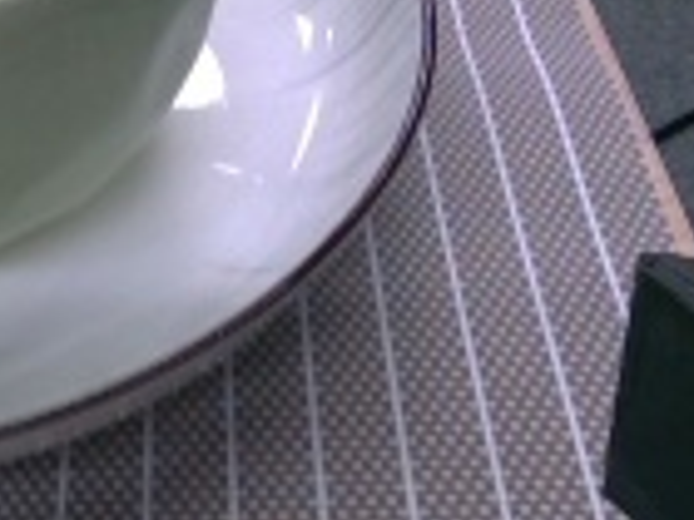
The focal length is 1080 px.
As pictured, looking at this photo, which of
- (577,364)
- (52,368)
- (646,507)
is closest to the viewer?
(646,507)

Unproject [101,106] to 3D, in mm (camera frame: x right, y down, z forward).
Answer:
(-34, -21, 144)

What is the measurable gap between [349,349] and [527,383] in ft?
0.091

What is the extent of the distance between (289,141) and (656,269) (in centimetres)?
11.1

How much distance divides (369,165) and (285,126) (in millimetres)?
37

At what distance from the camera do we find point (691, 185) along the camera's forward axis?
3.841 ft

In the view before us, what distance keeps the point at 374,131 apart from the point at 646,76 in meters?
1.162

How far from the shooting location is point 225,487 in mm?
160

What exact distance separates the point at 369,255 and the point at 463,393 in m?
0.031

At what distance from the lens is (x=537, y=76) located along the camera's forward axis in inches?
8.81

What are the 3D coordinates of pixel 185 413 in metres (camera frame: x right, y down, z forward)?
(-0.026, 0.024, 0.168)

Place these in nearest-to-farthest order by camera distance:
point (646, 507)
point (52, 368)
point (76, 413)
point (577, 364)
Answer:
point (646, 507) < point (76, 413) < point (52, 368) < point (577, 364)

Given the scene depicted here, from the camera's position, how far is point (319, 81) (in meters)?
0.201

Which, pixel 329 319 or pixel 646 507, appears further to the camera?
pixel 329 319

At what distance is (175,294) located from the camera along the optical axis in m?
0.172

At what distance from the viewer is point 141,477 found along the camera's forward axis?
0.160m

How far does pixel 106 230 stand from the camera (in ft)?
0.612

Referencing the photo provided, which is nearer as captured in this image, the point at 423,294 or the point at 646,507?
the point at 646,507

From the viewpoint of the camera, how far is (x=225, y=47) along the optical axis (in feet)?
0.708

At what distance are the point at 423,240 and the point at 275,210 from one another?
0.028m

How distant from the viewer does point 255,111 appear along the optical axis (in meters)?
0.203

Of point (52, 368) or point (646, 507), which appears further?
point (52, 368)

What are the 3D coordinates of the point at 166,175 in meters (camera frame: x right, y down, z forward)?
(-0.033, -0.015, 0.195)
